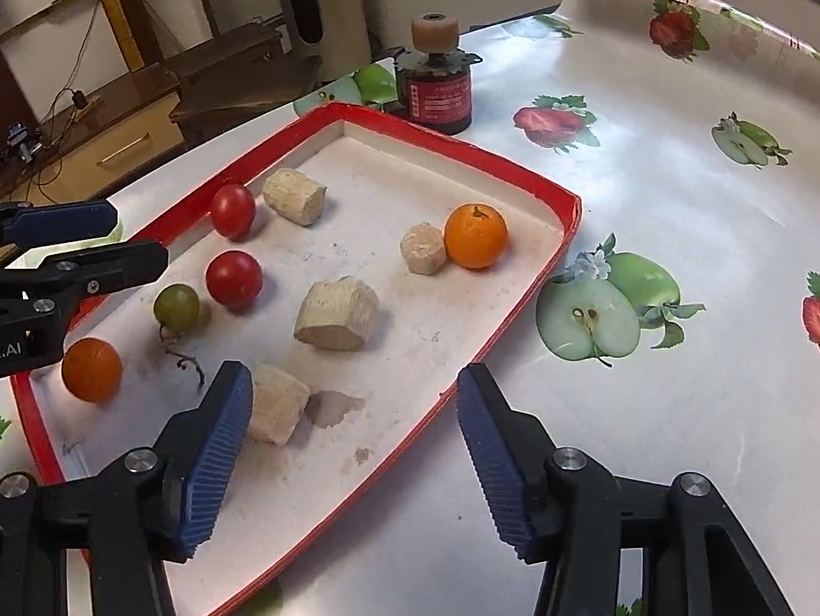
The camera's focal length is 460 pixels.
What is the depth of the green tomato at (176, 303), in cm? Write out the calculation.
Real span: about 2.8 cm
Edges: (176, 283), (176, 335)
Span in pixels = 335 - 283 = 52 px
Distance = focal length * real span / span in pixels = 460 * 2.8 / 52 = 24.8 cm
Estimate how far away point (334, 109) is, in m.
0.34
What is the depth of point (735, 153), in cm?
27.4
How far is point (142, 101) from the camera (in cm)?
157.7
